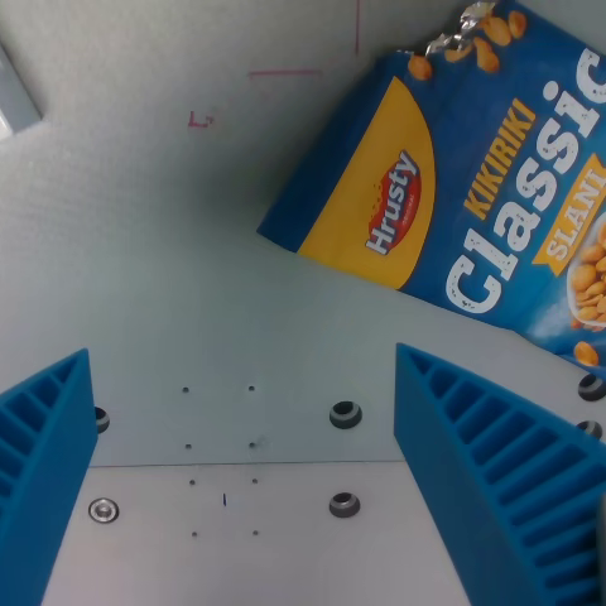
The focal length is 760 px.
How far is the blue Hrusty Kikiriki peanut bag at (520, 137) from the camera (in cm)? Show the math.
Actual size ≈ 15.7 cm
Opposite edges: (448, 308), (565, 33)
Size in pixels = √((565 − 448)² + (308 − 33)²) = 299 px
Depth = focal length × actual size / size in pixels = 760 × 15.7 / 299 = 39.9 cm
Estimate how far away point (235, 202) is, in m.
0.452
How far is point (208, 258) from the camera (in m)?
0.468
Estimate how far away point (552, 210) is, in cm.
40.9
